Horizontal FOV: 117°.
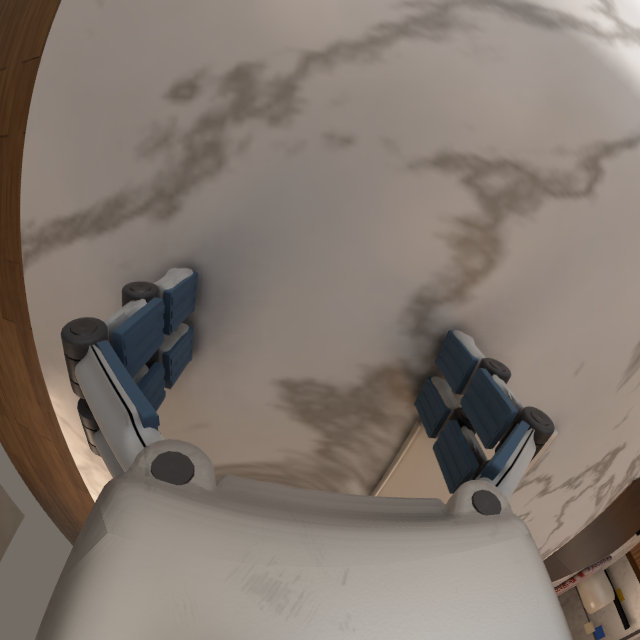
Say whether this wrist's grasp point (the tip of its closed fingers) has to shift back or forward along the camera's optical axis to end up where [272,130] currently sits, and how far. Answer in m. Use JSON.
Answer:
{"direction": "back", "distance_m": 0.040}

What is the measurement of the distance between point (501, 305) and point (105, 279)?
0.666ft

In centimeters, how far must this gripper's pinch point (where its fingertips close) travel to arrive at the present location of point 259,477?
11.6

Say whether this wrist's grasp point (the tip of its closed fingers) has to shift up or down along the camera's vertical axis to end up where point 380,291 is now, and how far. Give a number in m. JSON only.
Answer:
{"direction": "up", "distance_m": 0.025}

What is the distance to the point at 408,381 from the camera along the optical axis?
0.161m

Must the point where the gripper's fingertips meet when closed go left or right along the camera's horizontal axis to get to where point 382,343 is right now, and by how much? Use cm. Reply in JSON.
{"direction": "right", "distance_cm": 3.2}

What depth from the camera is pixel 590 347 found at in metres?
0.155

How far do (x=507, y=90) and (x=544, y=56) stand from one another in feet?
0.120

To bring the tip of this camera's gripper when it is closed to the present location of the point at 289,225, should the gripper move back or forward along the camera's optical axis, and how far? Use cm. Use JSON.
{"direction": "back", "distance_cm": 2.2}

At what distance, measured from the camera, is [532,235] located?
12.6 centimetres

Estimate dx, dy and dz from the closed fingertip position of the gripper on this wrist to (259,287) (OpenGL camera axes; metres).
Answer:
(-0.026, 0.027, 0.011)

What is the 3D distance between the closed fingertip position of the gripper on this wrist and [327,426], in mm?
56

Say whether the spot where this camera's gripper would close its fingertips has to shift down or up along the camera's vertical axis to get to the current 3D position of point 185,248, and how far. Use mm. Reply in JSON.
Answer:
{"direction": "up", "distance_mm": 44}

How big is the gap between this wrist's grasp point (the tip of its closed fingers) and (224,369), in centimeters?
5.1

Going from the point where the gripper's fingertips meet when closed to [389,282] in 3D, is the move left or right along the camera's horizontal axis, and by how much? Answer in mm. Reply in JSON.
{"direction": "right", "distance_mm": 32}

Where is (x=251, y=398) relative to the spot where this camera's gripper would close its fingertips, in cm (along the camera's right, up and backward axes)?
(-3.6, -3.1, -1.7)

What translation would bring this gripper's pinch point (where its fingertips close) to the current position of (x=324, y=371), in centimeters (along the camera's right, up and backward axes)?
(0.4, -1.4, -0.9)

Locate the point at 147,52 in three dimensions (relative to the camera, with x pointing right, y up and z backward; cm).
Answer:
(-7.6, 11.8, -8.8)

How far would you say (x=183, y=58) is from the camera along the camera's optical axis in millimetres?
91

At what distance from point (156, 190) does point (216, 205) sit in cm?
3.0
